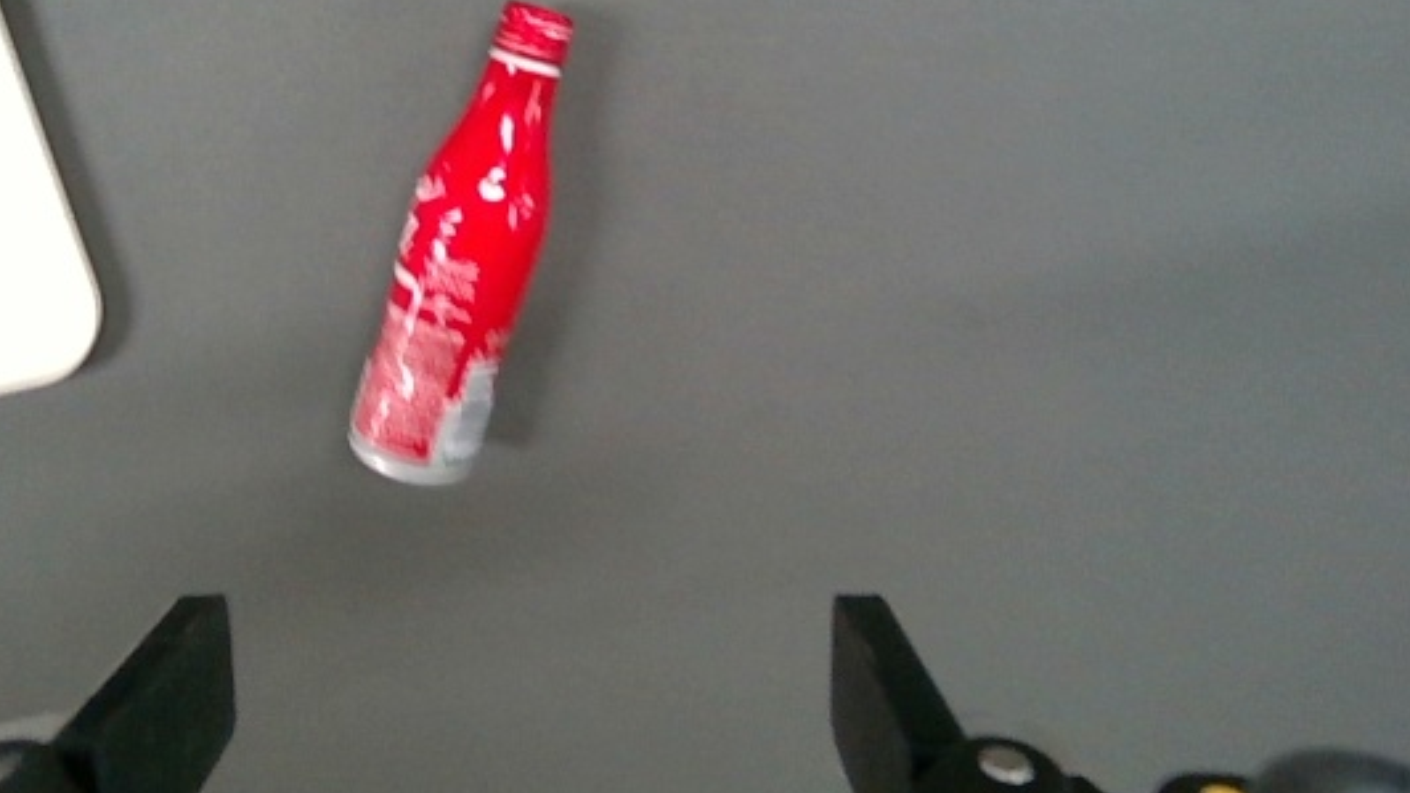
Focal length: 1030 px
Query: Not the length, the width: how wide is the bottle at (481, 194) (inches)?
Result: 2.0 in.
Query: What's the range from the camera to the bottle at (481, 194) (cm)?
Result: 37.9 cm.
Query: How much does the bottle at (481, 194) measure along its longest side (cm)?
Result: 18.8 cm.
